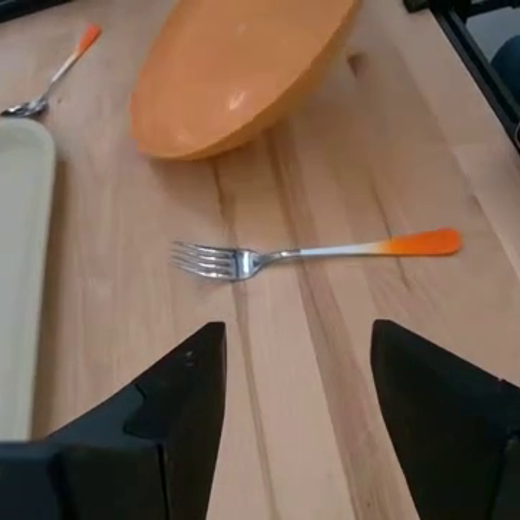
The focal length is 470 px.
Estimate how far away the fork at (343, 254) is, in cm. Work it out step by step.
Physical size: about 21.0 cm
Endpoints: (171, 263), (458, 249)
Size in pixels = sqrt((458 - 171)^2 + (263 - 249)^2) = 287 px
Depth = focal length * physical size / size in pixels = 470 * 21.0 / 287 = 34.4 cm
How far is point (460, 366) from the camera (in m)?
0.08
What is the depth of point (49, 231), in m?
0.41
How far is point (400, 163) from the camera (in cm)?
36.6
